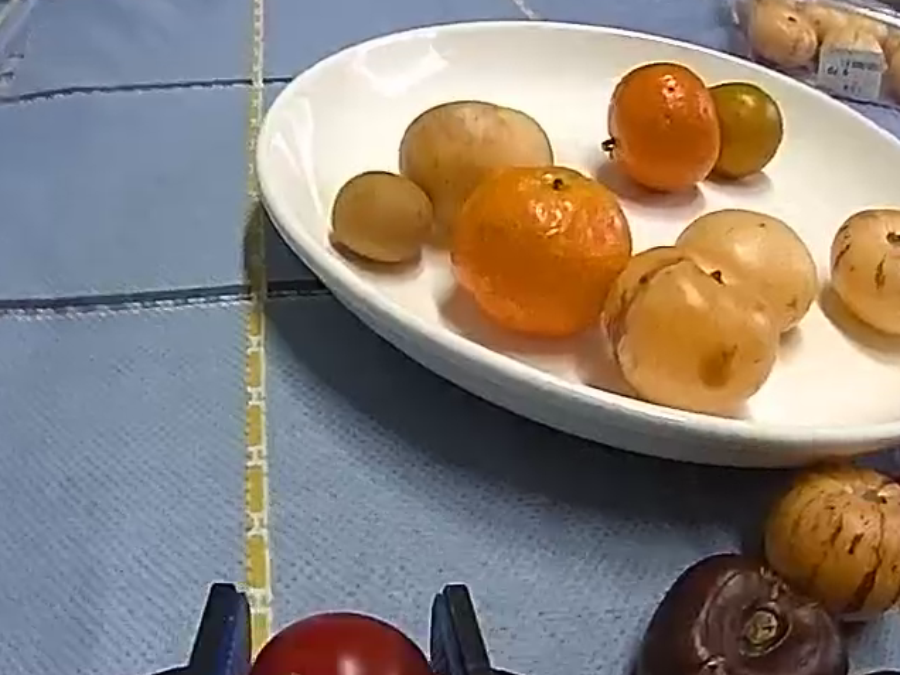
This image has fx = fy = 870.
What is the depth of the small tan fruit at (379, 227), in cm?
24.4
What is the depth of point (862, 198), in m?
0.295
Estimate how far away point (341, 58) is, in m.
0.307
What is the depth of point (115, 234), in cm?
28.2
